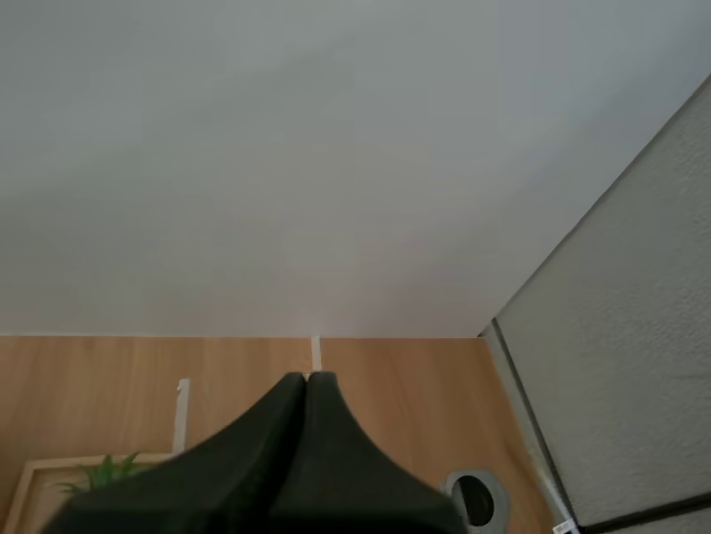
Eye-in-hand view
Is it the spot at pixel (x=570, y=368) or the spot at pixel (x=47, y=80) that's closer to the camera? The spot at pixel (x=47, y=80).
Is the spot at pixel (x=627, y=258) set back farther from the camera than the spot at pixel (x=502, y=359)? No.
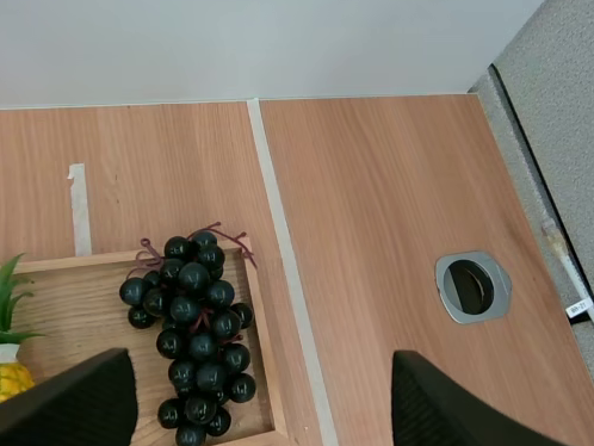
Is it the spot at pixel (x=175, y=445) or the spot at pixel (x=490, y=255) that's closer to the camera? The spot at pixel (x=175, y=445).
